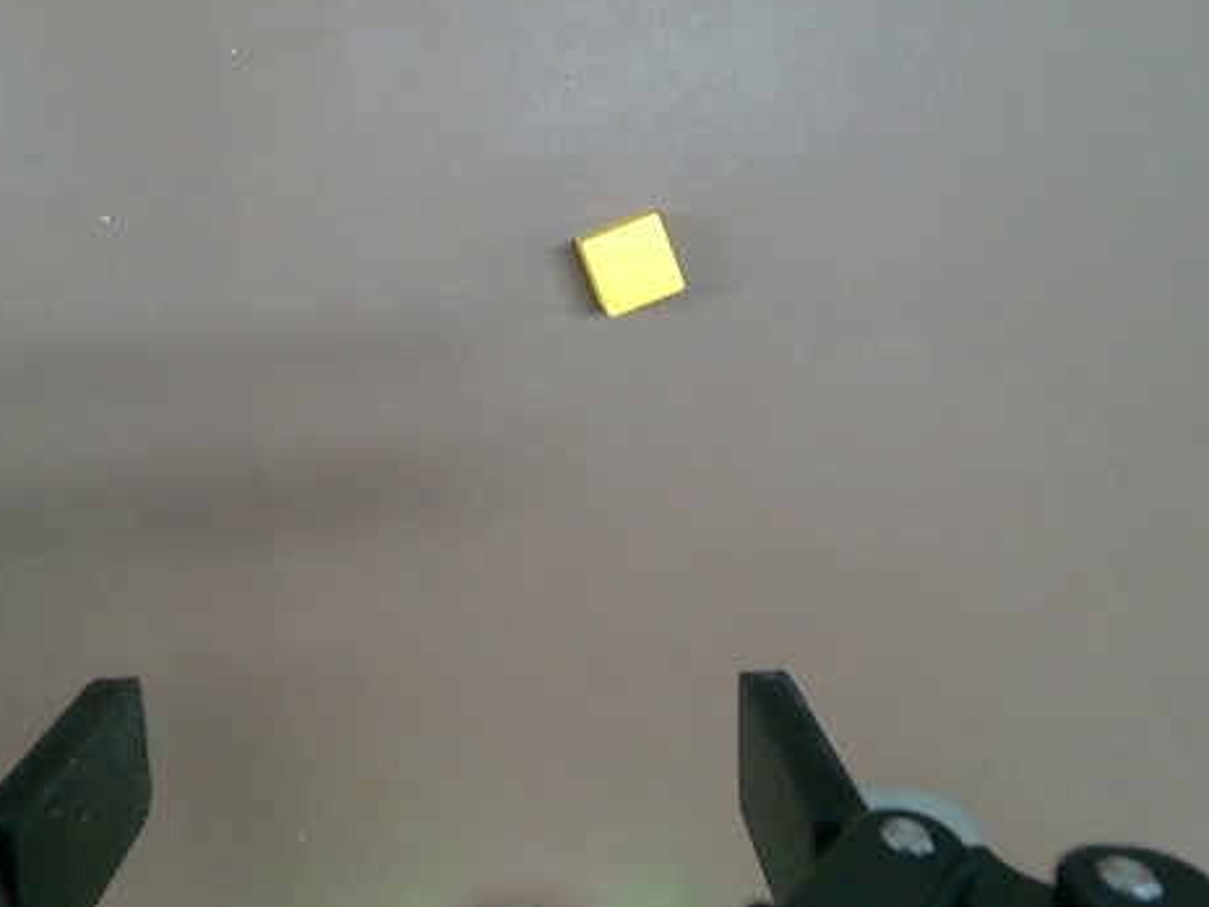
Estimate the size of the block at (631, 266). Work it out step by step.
Actual span ≈ 5.3 cm
Edge pixels: (615, 222), (646, 303)
Span in pixels = sqrt((646 - 615)^2 + (303 - 222)^2) = 87 px
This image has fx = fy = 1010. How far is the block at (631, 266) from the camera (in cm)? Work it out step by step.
Depth = focal length * actual span / span in pixels = 1010 * 5.3 / 87 = 61.5 cm
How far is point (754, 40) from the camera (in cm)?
63.8
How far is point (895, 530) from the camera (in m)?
0.687
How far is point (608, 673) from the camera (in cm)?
70.2
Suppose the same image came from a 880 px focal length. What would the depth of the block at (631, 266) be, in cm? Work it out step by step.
Depth = focal length * actual span / span in pixels = 880 * 5.3 / 87 = 53.6 cm
